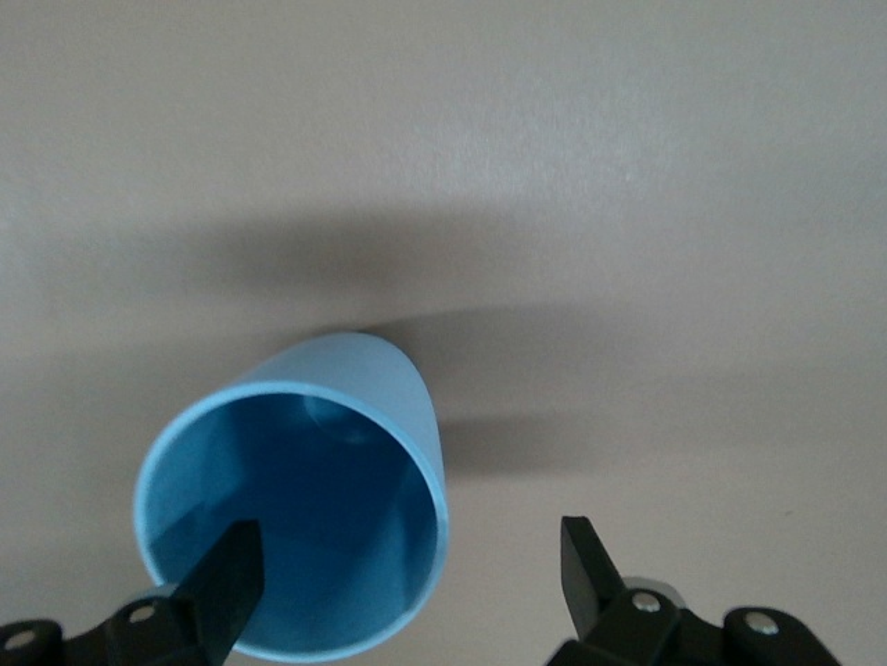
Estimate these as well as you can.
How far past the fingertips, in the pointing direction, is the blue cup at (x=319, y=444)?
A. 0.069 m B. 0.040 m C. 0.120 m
A

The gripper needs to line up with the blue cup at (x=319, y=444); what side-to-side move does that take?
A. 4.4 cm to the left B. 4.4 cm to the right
A

